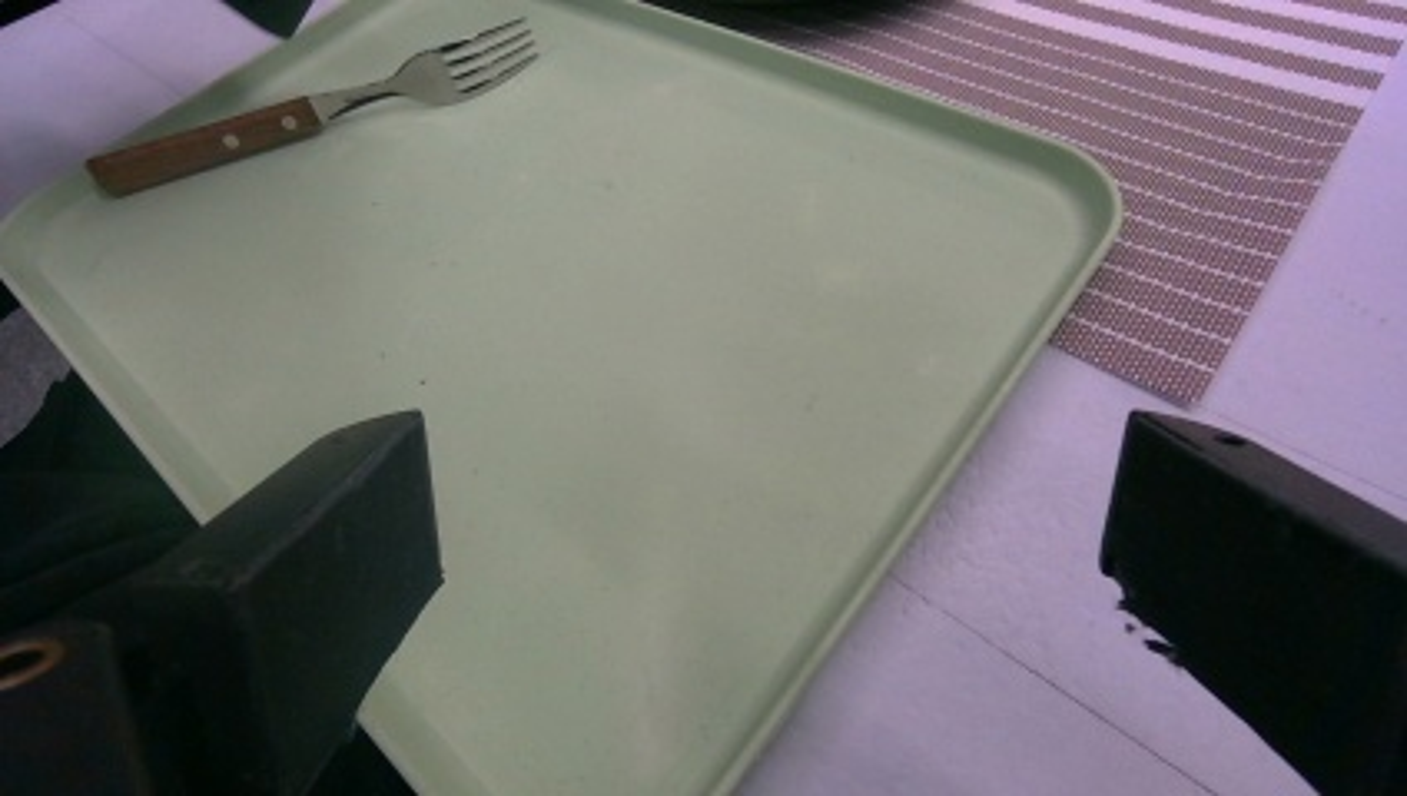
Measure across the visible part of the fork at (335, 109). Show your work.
Actual size ≈ 19.7 cm
Edge pixels: (104, 185), (533, 46)
Size in the image = sqrt((533 - 104)^2 + (185 - 46)^2) = 451 px
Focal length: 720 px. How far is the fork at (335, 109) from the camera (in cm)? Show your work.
Depth = focal length * actual size / size in the image = 720 * 19.7 / 451 = 31.5 cm
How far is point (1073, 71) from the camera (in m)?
0.280
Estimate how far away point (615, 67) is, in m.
0.320
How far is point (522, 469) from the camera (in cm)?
21.5
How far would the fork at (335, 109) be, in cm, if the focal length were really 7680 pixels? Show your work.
Depth = focal length * actual size / size in the image = 7680 * 19.7 / 451 = 335.5 cm
